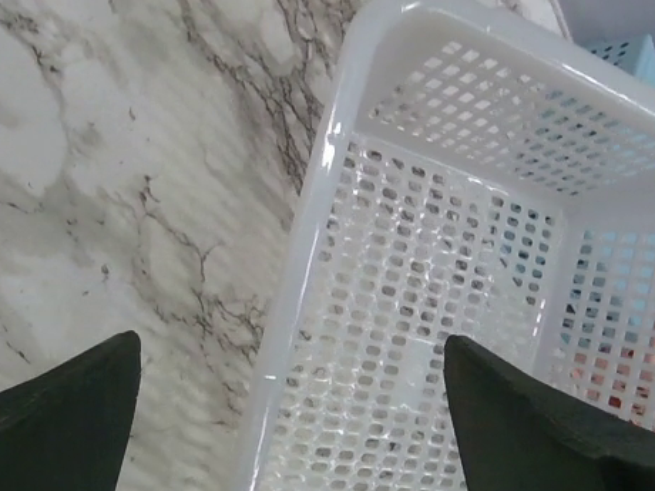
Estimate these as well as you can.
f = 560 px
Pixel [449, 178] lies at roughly 14.0 in from the camera.
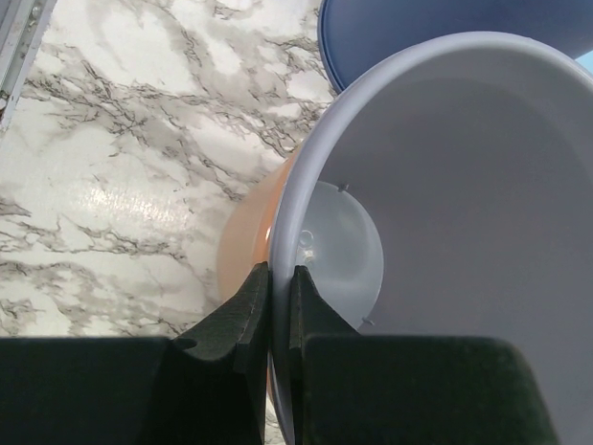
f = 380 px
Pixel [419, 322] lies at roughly 10.1 in from the camera.
